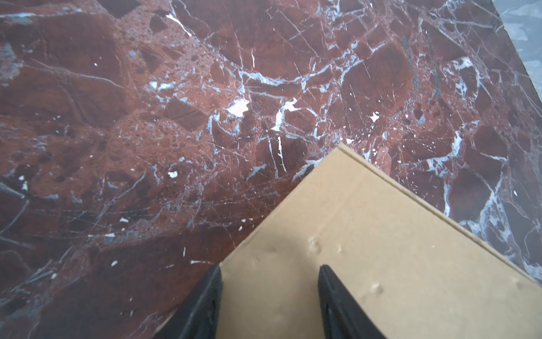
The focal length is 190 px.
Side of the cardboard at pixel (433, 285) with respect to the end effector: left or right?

Looks like right.

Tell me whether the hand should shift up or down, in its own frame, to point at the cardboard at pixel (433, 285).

It's down.

